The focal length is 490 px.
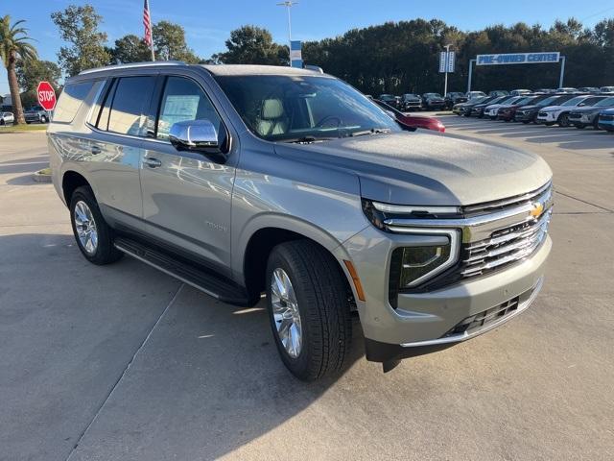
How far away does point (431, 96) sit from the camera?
5075 centimetres

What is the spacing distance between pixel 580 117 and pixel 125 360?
24.1 metres

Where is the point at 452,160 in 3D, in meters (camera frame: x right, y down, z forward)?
(0.83, -0.40, 2.83)

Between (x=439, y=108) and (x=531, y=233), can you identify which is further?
(x=439, y=108)

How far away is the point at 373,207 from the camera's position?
2465mm

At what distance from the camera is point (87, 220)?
534cm

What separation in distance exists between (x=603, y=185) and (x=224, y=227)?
8.73 meters

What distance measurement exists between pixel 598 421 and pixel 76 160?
16.6 ft

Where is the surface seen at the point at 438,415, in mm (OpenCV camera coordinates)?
(754, 1056, 2820)

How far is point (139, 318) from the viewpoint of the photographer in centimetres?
412

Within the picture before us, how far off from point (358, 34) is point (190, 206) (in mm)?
78361

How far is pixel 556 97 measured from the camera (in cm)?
2744

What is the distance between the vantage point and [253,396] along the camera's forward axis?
119 inches

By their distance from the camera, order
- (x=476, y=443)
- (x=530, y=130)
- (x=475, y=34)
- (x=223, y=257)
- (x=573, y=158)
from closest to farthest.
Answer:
(x=476, y=443), (x=223, y=257), (x=573, y=158), (x=530, y=130), (x=475, y=34)

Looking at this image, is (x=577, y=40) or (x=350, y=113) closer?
(x=350, y=113)

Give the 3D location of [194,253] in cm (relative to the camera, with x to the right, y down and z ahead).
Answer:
(-87, 17, 381)

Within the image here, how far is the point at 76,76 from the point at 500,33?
75.0 metres

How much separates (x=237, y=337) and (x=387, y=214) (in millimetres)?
1844

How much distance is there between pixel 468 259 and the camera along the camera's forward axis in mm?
2490

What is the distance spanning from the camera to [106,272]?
523 centimetres

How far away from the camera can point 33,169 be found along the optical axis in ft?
43.5

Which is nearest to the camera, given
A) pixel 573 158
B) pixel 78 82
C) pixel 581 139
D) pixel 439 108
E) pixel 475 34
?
pixel 78 82

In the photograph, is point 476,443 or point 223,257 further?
point 223,257
